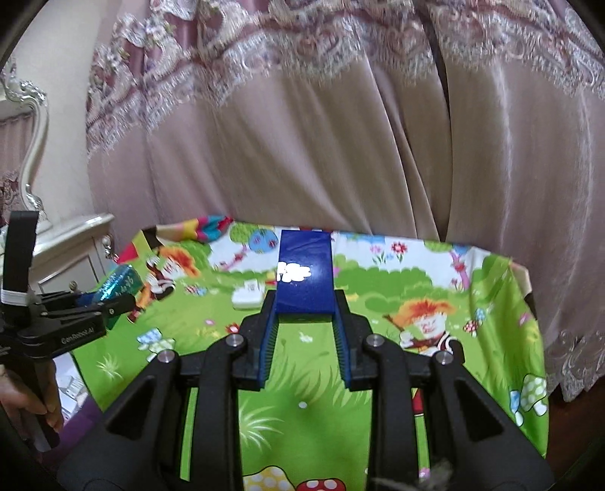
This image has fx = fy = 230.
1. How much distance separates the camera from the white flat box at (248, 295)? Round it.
44 cm.
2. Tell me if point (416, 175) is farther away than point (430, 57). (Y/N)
Y.
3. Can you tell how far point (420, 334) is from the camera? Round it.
33 cm.
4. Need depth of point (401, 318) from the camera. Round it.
37 cm.
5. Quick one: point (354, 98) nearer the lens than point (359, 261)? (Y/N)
Y.
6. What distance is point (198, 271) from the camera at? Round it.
58 cm.
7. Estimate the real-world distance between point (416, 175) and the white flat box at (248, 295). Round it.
46 cm.
